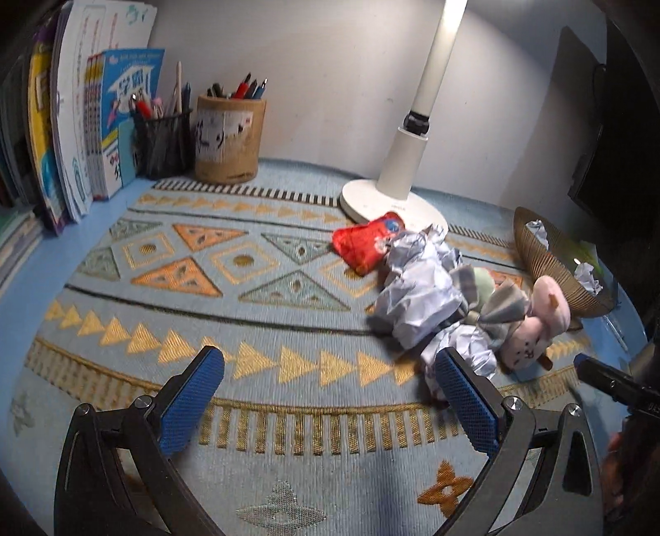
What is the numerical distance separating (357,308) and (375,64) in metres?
0.348

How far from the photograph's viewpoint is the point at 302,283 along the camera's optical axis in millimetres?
211

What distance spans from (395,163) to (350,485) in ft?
1.158

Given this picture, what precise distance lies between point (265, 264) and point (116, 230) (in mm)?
181

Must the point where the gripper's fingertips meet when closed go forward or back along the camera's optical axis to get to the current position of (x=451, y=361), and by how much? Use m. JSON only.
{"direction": "back", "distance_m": 0.038}

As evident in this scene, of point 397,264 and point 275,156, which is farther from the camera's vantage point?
point 275,156

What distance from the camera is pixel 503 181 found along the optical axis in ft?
1.311

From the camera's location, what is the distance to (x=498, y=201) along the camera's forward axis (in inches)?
17.00

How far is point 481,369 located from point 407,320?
60mm

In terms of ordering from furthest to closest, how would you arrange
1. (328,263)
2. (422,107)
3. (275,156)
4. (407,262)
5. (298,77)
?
(275,156), (298,77), (422,107), (328,263), (407,262)

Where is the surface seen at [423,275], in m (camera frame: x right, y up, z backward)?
(0.070, 0.001, -0.177)

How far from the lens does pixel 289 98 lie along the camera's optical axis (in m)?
0.309

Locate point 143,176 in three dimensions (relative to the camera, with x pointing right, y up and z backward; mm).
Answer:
(-284, 153, -295)

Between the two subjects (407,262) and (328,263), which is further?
(328,263)

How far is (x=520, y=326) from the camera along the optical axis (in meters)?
0.169

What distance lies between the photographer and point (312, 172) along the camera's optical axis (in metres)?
0.392

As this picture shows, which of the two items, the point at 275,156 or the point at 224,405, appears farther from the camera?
the point at 275,156

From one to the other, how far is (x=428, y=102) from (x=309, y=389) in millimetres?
348

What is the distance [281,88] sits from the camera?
0.297 meters

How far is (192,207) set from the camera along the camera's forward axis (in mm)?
259

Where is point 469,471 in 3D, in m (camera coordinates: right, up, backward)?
(0.096, -0.131, -0.112)

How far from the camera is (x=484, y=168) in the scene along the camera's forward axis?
38.4 centimetres

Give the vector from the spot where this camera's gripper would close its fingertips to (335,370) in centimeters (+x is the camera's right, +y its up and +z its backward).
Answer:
(0.6, -2.7, -2.8)

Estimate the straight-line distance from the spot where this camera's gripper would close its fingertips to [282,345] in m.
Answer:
0.046

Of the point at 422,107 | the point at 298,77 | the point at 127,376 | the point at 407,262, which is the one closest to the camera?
the point at 127,376

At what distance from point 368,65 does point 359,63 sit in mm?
14

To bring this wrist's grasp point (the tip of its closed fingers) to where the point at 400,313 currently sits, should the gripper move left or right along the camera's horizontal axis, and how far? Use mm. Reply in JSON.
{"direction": "right", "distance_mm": 51}
